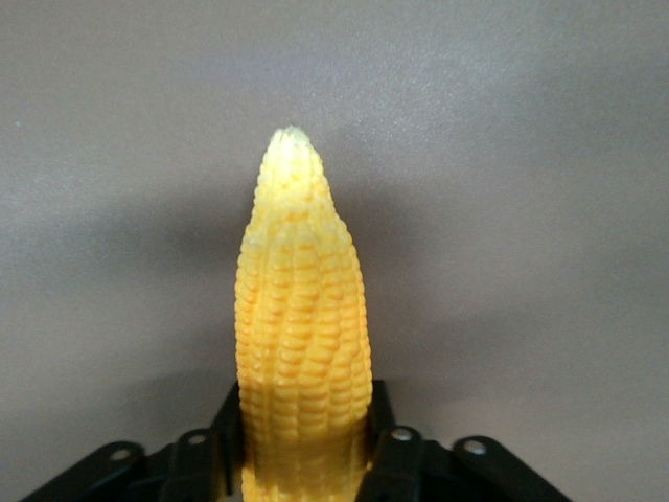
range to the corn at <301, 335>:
11.7 cm
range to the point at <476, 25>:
13.3 cm
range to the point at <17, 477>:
16.7 cm
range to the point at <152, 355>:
15.7 cm
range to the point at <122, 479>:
10.1 cm
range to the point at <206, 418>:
16.3 cm
